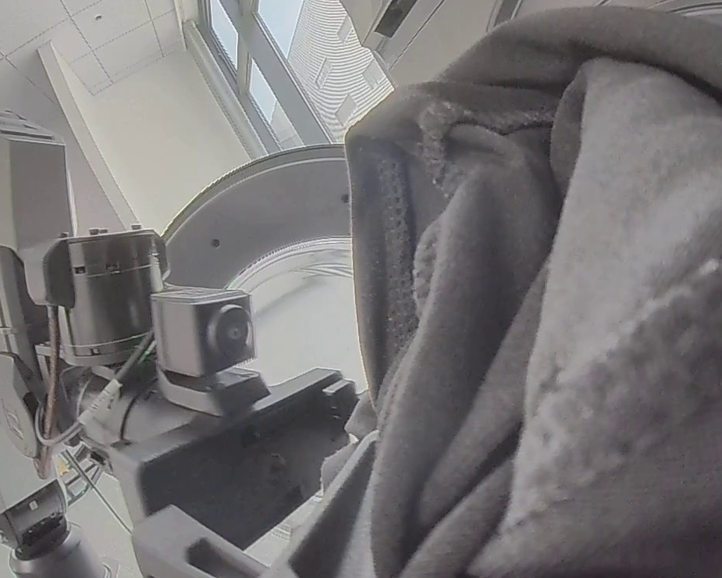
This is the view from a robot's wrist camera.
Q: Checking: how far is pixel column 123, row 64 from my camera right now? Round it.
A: 316 centimetres
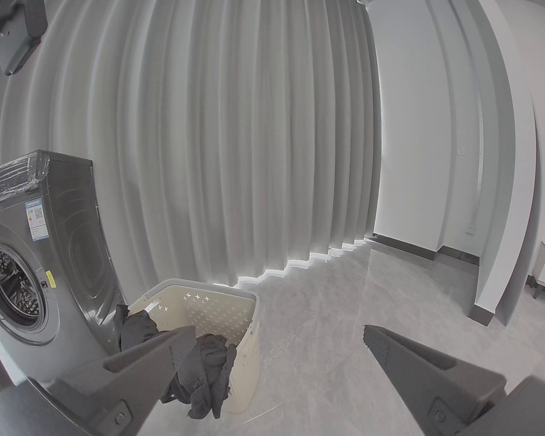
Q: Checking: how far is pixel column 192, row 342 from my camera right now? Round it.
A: 9 centimetres
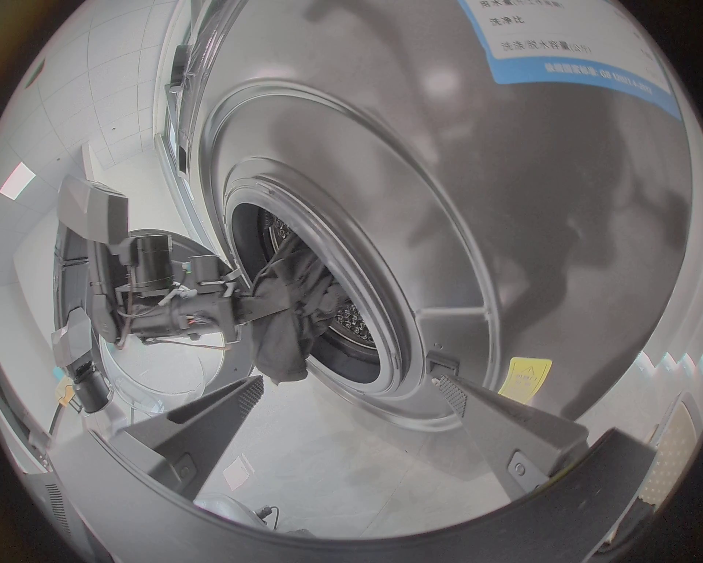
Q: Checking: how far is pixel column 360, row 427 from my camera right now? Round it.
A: 47 centimetres
